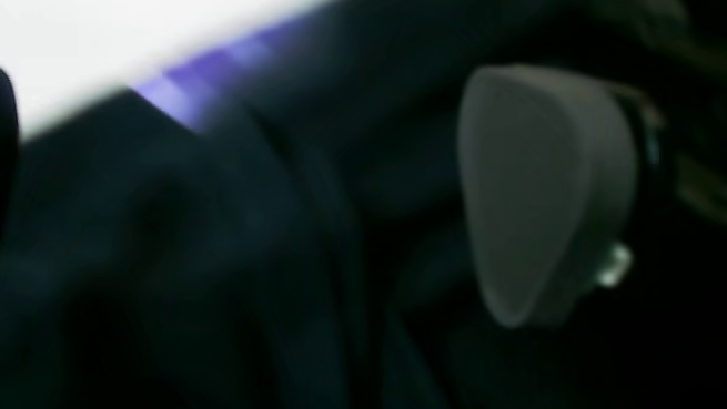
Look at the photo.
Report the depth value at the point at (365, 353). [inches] 7.2 in
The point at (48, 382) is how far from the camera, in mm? 152 mm
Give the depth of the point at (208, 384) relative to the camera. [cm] 16.7 cm
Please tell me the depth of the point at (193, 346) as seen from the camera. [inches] 6.6 in
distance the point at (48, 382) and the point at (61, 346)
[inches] 0.4 in
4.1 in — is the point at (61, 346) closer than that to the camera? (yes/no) no
